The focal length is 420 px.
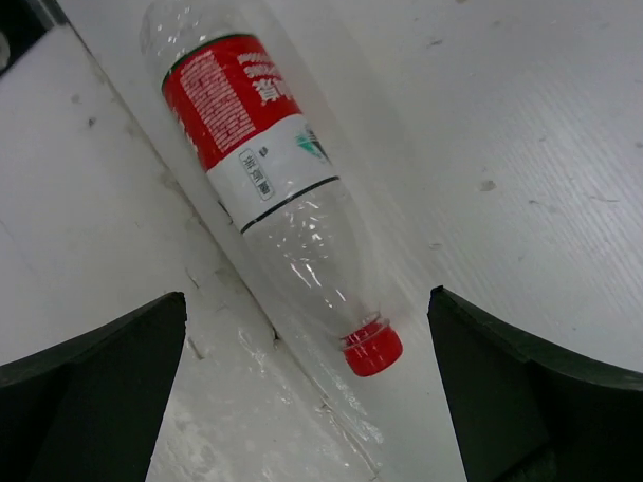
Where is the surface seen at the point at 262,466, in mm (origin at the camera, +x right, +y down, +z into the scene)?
(-40, 153, 279)

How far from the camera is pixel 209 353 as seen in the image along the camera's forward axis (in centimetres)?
28.2

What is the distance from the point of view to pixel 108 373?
3.73 inches

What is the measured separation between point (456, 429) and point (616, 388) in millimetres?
67

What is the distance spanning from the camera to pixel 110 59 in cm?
28.2

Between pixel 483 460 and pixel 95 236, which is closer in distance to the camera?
pixel 483 460

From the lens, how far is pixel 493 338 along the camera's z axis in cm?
9.6

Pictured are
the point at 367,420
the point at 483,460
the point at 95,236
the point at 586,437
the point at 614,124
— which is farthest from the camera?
the point at 95,236

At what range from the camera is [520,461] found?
0.266 ft

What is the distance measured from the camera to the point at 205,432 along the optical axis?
0.284 meters

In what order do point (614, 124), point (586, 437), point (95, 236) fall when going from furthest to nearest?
point (95, 236)
point (614, 124)
point (586, 437)

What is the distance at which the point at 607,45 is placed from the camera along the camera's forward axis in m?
0.227

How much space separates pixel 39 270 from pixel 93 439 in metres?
0.261

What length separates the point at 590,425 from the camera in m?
0.060

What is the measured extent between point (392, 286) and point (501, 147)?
104mm

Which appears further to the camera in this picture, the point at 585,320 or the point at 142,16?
the point at 142,16

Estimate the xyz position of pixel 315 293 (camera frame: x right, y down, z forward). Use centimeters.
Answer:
(-0.3, 2.8, 22.3)

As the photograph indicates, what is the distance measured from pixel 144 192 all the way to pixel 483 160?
218 millimetres

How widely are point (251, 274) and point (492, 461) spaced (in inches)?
7.89

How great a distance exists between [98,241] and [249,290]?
113 millimetres

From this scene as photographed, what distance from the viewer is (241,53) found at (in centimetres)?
21.1

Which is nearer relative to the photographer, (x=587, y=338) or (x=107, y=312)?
(x=587, y=338)

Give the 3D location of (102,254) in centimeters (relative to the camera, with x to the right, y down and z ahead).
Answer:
(-15.3, 0.9, 28.9)
